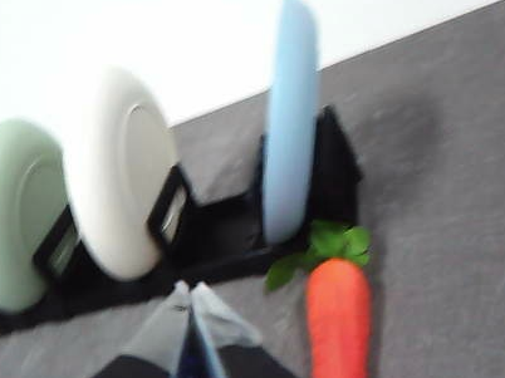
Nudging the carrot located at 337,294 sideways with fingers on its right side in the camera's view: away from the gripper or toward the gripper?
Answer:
toward the gripper
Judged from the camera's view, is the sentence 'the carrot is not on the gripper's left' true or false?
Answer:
true
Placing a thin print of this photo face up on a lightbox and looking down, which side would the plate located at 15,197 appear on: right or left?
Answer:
left
